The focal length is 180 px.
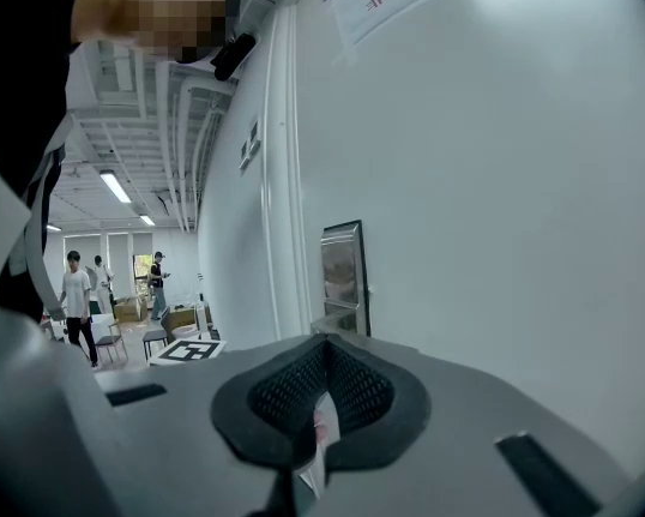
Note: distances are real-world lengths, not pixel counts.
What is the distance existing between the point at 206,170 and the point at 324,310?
7.929 ft

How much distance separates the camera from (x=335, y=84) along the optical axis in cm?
21.4

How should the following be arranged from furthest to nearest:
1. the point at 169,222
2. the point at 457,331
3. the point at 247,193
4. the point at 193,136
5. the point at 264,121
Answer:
the point at 169,222 > the point at 193,136 > the point at 247,193 > the point at 264,121 > the point at 457,331

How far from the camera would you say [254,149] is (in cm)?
48.3

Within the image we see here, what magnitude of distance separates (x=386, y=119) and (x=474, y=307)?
8.25 inches

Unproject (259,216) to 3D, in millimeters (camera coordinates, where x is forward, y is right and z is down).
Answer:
(475, -173, -114)

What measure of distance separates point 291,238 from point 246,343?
0.673 metres

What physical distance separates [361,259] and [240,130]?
829 mm

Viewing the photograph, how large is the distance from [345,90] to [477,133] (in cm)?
19.8

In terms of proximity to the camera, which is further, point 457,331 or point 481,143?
point 457,331

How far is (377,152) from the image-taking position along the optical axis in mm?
181

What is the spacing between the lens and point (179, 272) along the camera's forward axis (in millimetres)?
3734

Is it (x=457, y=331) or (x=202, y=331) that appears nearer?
(x=457, y=331)

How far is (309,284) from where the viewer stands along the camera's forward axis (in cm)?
30.8

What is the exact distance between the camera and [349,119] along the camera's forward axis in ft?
0.671

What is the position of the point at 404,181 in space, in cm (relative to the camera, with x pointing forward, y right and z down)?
(16.1, 8.1, -7.6)

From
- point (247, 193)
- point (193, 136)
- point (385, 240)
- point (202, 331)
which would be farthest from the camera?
point (202, 331)

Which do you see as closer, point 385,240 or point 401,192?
point 401,192

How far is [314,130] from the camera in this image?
26.3 cm

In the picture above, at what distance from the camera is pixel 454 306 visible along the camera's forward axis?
0.135 m

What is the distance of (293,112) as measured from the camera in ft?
1.011

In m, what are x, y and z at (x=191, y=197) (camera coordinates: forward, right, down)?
(2.642, -2.262, -1.017)

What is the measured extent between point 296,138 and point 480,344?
0.404 metres
